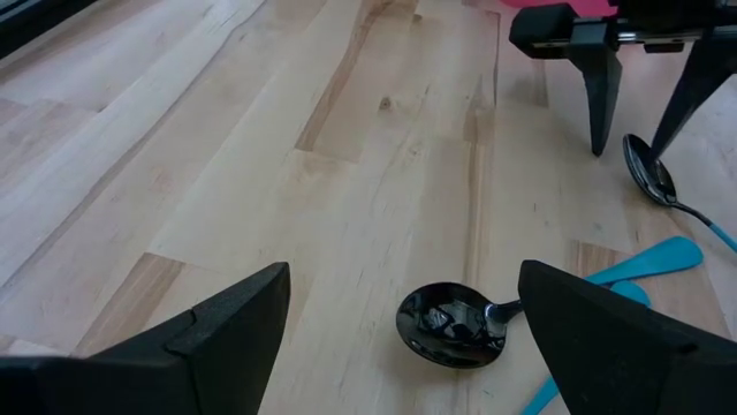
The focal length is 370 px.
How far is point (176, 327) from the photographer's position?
0.221 ft

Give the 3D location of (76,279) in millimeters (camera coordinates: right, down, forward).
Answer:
(-142, 33, 177)

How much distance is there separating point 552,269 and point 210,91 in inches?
10.19

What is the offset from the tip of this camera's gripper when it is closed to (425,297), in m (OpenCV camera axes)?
(0.013, 0.019, 0.053)

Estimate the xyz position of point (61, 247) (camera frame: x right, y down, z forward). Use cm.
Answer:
(-15.7, 1.8, 18.6)

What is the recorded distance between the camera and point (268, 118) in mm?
259

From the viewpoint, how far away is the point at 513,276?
0.203m

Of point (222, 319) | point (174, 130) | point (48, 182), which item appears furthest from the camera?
point (174, 130)

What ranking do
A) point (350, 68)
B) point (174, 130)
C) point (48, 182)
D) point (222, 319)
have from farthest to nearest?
point (350, 68) → point (174, 130) → point (48, 182) → point (222, 319)

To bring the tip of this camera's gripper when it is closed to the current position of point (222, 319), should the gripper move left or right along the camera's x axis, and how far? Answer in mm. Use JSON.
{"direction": "left", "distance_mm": 38}

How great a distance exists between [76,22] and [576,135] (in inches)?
16.23

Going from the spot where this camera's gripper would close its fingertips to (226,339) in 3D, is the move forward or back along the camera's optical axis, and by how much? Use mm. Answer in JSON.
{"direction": "back", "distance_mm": 40}

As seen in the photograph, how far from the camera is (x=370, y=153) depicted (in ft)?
0.814

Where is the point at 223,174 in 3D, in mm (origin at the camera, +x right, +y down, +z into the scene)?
(-89, -22, 225)

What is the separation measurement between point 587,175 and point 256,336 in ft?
0.830

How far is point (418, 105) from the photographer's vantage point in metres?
0.284

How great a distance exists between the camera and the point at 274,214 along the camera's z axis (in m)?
0.211

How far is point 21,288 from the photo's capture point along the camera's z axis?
0.172m

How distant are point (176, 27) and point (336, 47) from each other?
0.137 m

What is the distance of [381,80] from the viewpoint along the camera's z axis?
0.300m

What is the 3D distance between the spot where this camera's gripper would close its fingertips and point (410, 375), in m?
0.080

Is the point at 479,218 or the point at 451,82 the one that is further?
the point at 451,82

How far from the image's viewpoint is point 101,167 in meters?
0.218

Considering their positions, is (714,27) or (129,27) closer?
(714,27)

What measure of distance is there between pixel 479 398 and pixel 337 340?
6.8 centimetres

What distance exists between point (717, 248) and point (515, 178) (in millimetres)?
129
